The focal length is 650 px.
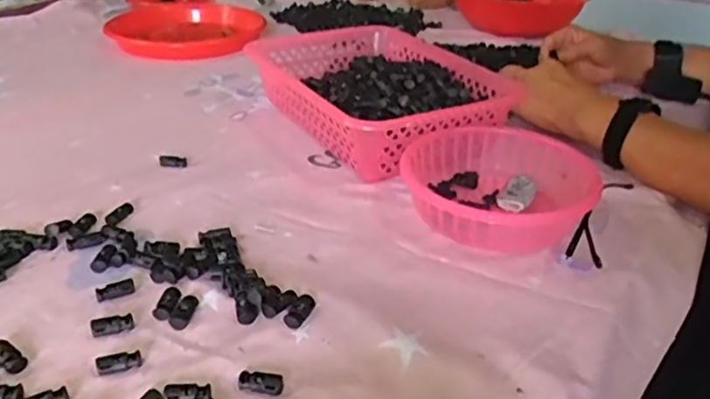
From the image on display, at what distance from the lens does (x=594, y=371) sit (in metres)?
0.426

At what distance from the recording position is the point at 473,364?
0.421 metres

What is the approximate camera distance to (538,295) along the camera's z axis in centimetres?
48.9

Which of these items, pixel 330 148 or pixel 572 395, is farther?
pixel 330 148

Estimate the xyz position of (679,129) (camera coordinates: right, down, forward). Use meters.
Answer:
(0.312, -0.068, 0.622)

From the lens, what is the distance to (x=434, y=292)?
489 mm

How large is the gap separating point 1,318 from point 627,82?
749 mm

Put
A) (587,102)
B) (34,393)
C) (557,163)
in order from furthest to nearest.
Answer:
(587,102), (557,163), (34,393)

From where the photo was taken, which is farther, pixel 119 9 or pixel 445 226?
pixel 119 9

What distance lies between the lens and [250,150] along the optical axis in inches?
27.20

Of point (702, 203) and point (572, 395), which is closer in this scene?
point (572, 395)

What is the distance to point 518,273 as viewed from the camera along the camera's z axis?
50.7 cm

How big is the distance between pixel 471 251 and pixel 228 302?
0.198 meters

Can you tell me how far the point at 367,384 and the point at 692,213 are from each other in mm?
383

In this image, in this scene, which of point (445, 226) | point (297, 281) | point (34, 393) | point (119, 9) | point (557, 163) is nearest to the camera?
point (34, 393)

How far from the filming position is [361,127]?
1.925 feet

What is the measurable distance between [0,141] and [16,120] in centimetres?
5.5

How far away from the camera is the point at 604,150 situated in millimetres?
669

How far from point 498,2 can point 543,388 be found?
2.628 ft

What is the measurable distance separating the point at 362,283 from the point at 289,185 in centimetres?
17.3

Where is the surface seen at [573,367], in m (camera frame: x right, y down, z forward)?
(0.142, 0.109, 0.420)

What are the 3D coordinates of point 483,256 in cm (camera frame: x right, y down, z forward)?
(10.3, 4.6, 52.2)

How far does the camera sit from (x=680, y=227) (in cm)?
59.3
